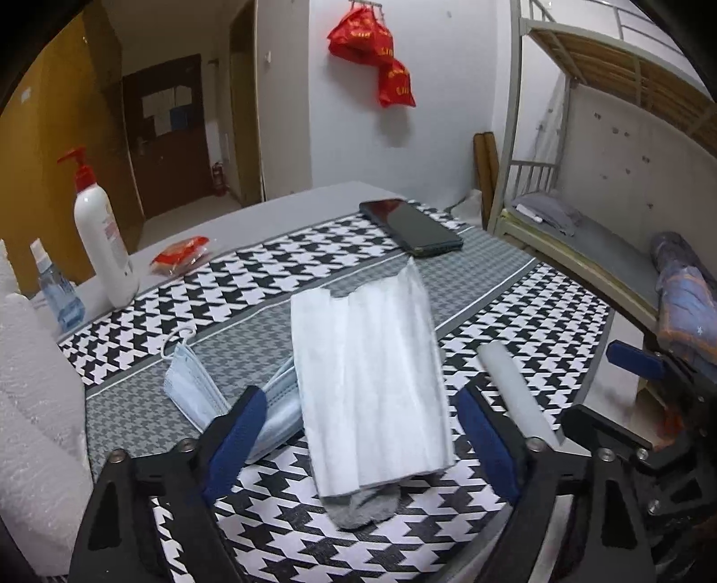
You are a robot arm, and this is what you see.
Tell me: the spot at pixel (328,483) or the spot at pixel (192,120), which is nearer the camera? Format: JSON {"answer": "spot at pixel (328,483)"}
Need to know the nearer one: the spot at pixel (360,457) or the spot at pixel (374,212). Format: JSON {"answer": "spot at pixel (360,457)"}
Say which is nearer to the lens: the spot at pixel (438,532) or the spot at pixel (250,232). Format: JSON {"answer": "spot at pixel (438,532)"}
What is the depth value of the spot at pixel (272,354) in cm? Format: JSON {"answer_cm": 19.6}
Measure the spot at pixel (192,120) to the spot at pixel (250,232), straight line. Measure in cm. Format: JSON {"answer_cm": 353.0}
